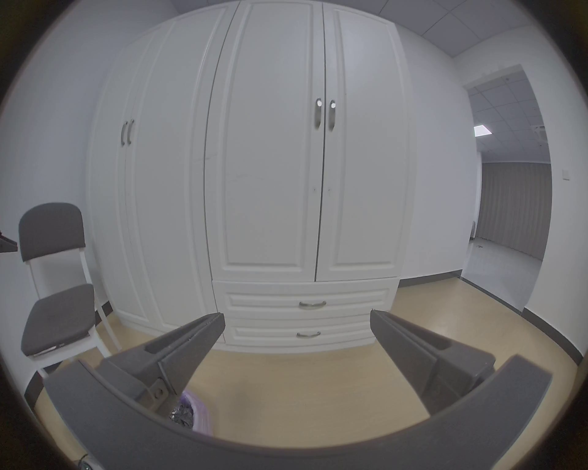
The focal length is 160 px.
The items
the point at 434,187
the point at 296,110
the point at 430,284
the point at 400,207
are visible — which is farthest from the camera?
the point at 430,284

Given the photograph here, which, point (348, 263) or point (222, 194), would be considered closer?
point (222, 194)

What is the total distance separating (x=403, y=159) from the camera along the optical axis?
50.5cm

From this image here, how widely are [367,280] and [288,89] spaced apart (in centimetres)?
78.2

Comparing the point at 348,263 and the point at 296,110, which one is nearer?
the point at 296,110

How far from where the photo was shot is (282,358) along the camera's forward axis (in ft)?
2.219

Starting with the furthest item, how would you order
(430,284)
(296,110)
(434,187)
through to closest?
(430,284) → (434,187) → (296,110)

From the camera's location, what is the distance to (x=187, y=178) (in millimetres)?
467

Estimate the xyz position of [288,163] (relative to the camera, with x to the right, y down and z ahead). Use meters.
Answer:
(-0.016, -0.232, 0.487)

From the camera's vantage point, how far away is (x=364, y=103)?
445 millimetres

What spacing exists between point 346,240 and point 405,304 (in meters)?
1.021

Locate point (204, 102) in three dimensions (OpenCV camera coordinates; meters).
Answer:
(-0.312, -0.465, 0.404)

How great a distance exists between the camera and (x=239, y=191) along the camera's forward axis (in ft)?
1.625

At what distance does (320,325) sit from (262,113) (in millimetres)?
866

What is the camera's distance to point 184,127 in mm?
420

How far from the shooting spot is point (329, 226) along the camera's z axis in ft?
1.802

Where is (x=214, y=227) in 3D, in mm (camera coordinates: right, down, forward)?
(-276, -27, 517)

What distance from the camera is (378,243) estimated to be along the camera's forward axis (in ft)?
1.907

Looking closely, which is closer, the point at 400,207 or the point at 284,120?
the point at 284,120

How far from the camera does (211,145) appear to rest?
44.8 cm

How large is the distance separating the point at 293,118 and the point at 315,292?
63.3 cm

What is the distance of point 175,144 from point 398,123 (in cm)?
83.2

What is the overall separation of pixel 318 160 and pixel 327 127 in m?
0.121
